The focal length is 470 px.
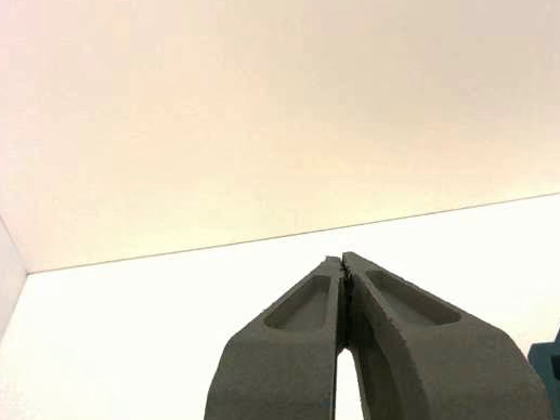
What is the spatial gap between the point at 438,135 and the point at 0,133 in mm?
461

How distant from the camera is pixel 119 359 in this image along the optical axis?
469 millimetres

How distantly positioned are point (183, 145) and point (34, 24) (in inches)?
6.70

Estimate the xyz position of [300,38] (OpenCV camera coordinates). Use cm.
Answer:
(2.1, -16.8, 45.1)

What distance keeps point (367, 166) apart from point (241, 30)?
21.3 cm

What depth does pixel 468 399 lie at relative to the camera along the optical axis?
0.069m

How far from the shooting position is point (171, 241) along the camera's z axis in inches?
22.58

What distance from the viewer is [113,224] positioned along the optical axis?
54.7 centimetres

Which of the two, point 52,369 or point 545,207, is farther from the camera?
point 545,207

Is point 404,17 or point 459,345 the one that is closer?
point 459,345

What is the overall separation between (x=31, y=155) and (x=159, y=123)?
13.1cm

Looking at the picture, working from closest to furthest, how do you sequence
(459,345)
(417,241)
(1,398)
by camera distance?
(459,345) < (1,398) < (417,241)

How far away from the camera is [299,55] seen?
0.460 metres

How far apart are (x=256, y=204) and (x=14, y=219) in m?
0.262

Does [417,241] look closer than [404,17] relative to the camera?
No

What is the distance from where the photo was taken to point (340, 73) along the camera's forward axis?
477 millimetres

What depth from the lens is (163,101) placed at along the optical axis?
0.470m

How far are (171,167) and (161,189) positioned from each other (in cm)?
3.1

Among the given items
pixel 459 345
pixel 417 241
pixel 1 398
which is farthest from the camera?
pixel 417 241

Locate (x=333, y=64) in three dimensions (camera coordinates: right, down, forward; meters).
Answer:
(0.055, -0.149, 0.470)

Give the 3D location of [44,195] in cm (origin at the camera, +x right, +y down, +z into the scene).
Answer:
(-24.9, -1.6, 51.5)

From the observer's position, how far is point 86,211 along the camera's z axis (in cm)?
53.4

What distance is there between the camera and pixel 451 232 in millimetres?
569
